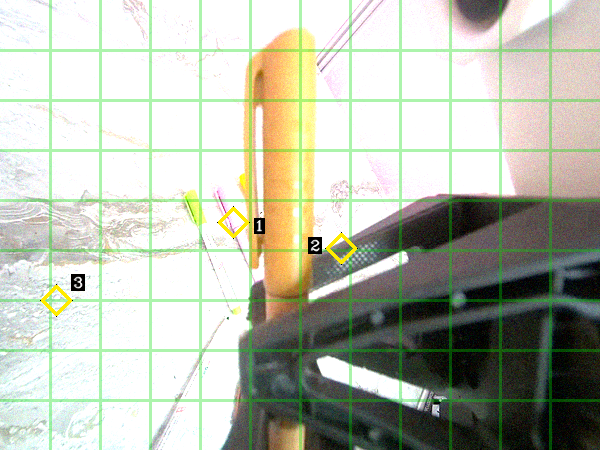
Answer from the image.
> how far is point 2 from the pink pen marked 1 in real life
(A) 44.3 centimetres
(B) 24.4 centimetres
B
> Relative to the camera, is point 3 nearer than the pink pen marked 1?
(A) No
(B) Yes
B
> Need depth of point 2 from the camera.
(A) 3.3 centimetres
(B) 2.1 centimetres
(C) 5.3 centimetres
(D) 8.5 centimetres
D
